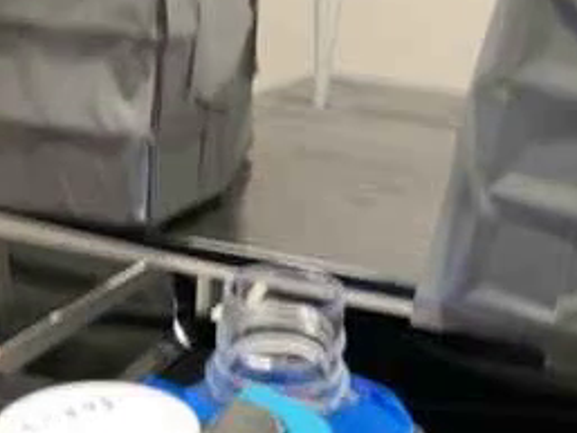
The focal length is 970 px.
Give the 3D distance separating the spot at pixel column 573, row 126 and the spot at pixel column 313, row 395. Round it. approx. 12 centimeters
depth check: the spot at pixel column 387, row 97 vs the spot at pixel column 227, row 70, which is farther the spot at pixel column 387, row 97
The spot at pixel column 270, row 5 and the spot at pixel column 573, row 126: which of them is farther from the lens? the spot at pixel column 270, row 5
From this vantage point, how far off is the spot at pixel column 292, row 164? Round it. approx. 52 centimeters
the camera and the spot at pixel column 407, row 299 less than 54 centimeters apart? yes
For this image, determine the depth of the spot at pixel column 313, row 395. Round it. approx. 24 centimeters
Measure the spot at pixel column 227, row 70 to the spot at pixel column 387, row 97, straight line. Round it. approx. 37 centimeters
